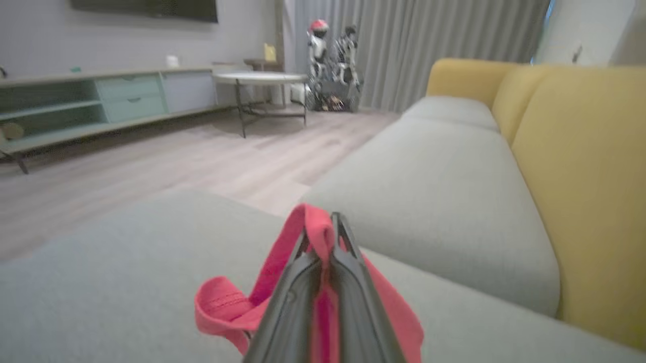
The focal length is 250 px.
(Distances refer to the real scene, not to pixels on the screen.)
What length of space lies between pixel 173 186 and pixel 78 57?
130.8 centimetres

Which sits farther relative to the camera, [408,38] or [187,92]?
[408,38]

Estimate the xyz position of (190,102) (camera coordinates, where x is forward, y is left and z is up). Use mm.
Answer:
(2143, 1160, 866)

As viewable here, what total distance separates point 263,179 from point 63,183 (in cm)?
109.0

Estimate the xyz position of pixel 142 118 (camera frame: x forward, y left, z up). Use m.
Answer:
(1.839, 1.364, 0.632)

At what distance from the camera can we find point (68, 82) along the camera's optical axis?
1.500 m

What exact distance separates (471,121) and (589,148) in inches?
39.92

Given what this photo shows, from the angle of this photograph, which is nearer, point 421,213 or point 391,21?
point 421,213

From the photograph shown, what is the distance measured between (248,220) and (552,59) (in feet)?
8.753

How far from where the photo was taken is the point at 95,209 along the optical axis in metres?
1.108

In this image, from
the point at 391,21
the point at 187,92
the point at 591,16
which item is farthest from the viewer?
the point at 391,21

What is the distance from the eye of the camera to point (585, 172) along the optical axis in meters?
0.503

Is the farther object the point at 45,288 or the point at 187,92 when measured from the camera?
the point at 187,92

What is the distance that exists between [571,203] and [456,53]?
3096 millimetres

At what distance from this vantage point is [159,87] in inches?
73.94

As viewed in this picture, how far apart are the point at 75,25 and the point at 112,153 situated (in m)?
0.878

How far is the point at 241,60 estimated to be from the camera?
9.112 feet

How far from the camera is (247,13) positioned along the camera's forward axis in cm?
267.3

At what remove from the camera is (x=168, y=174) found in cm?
144.7

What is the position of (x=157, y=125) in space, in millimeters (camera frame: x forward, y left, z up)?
(2328, 1576, 724)

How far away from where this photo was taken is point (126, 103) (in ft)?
5.638

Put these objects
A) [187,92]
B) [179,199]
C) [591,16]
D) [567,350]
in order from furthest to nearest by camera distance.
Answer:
1. [187,92]
2. [591,16]
3. [179,199]
4. [567,350]

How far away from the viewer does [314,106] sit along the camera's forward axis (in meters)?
3.226
